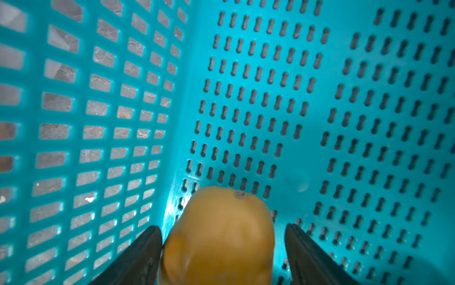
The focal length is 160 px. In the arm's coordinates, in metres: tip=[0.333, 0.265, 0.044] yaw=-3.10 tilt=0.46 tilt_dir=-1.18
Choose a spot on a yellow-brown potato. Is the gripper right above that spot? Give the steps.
Yellow-brown potato: at (219, 234)
Where the gripper would land: (224, 232)
Offset right in the picture ≈ 0.000 m
Offset up in the picture ≈ 0.009 m
Picture right, in the arm's axes = (cos(yaw), sin(yaw)) = (cos(-3.10), sin(-3.10)) = (-0.999, -0.042)
Picture up, in the arm's axes = (-sin(yaw), cos(yaw)) = (0.042, -0.999)
Move = offset right × picture right + offset up × picture up = 0.000 × (-0.999, -0.042) + 0.009 × (0.042, -0.999) = (0.000, -0.009) m
New position = tip + move = (0.333, 0.265) + (0.000, -0.009) = (0.333, 0.256) m
Distance to move = √(0.000² + (-0.009)²) = 0.009 m
Lined up (within 0.02 m)? 0.009 < 0.02, so yes
